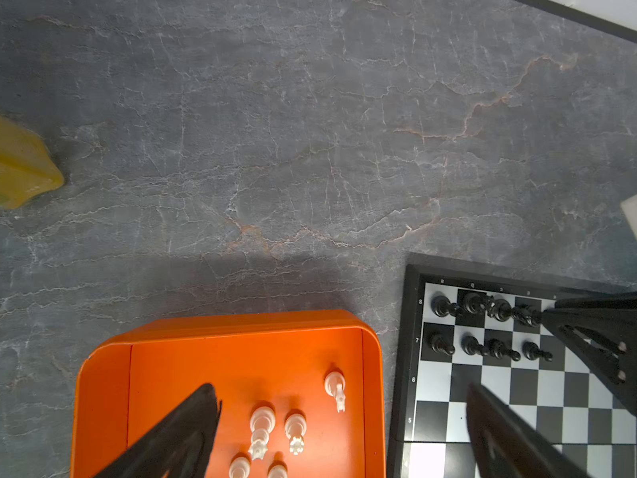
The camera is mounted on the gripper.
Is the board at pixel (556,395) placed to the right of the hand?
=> Yes.
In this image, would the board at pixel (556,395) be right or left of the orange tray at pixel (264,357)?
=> right
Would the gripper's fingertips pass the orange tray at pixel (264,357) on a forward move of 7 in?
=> Yes.
